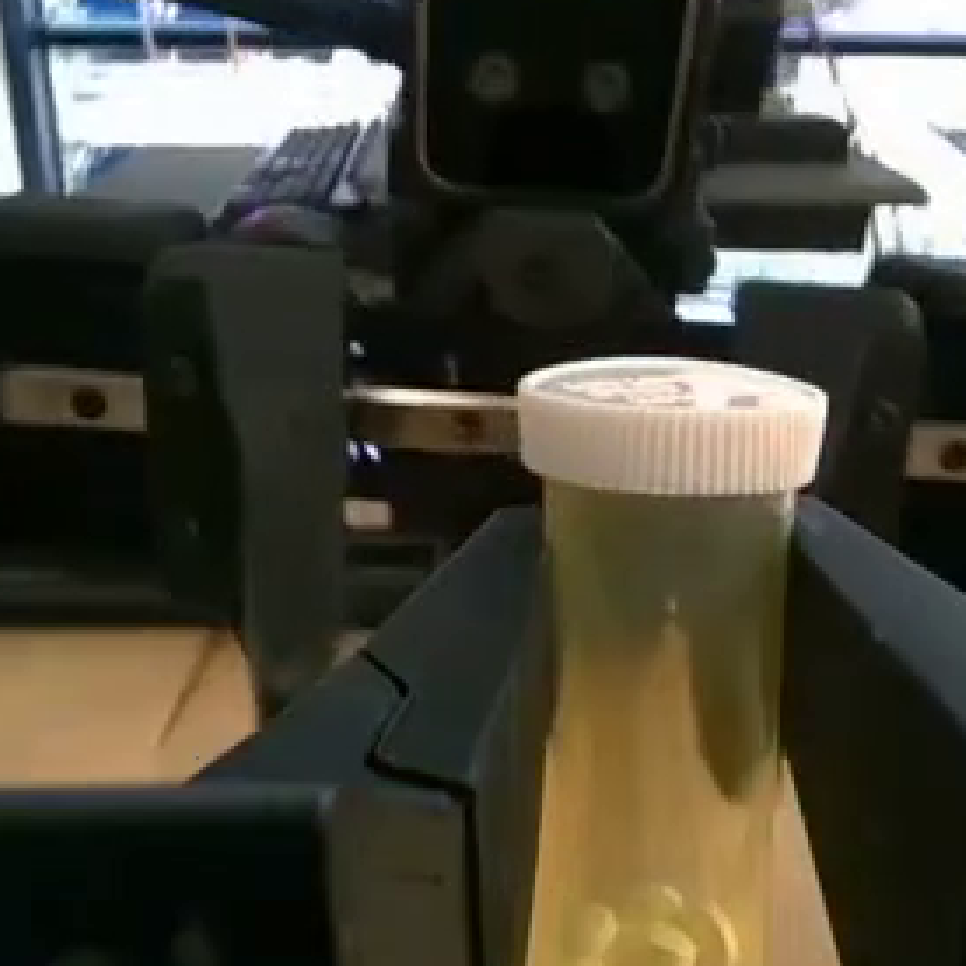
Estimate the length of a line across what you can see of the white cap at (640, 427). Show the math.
True span ~ 2.5 cm
Endpoints: (519, 427), (824, 427)
Span in pixels = 824 - 519 = 305 px
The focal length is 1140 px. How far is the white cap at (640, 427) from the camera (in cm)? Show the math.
Depth = focal length * true span / span in pixels = 1140 * 2.5 / 305 = 9.3 cm
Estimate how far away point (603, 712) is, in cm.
9.4
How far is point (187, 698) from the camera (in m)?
0.510
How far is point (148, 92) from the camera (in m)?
3.389
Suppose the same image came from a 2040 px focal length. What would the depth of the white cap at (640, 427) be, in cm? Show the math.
Depth = focal length * true span / span in pixels = 2040 * 2.5 / 305 = 16.7 cm
